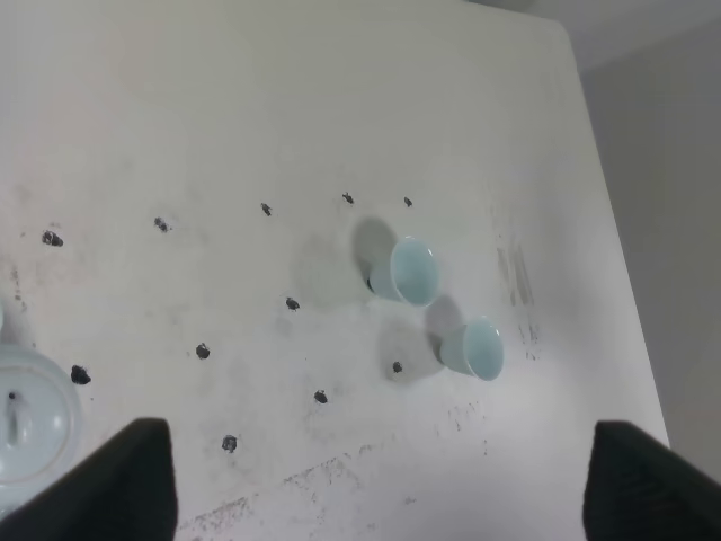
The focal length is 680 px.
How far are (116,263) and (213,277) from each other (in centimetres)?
6.6

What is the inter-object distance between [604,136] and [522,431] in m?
0.81

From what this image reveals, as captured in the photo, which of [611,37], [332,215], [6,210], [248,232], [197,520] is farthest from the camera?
[611,37]

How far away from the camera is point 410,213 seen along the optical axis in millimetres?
614

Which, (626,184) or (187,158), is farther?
(626,184)

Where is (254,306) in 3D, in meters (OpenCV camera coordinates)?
(-0.078, 0.022, 0.473)

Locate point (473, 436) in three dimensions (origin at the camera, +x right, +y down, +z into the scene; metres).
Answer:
(0.097, 0.147, 0.621)

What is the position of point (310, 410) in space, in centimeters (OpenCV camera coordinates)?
(-4.1, 9.8, 49.2)

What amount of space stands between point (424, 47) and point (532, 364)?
0.34m

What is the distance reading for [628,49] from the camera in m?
1.27

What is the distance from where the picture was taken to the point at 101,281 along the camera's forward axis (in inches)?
15.73

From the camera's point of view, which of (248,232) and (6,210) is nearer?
(6,210)

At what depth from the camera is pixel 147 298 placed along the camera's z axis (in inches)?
16.46

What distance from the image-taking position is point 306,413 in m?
0.49

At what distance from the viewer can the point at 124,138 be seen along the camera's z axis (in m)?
0.42

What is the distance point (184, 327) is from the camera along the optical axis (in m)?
0.43

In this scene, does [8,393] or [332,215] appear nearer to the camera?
[8,393]

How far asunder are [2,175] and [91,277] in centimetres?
7.1

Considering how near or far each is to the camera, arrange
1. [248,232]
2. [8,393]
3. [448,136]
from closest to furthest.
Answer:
[8,393] < [248,232] < [448,136]

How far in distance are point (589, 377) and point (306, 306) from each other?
428 millimetres

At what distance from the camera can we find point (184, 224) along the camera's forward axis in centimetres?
44.5

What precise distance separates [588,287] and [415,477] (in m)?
0.39

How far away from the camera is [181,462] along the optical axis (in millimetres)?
416
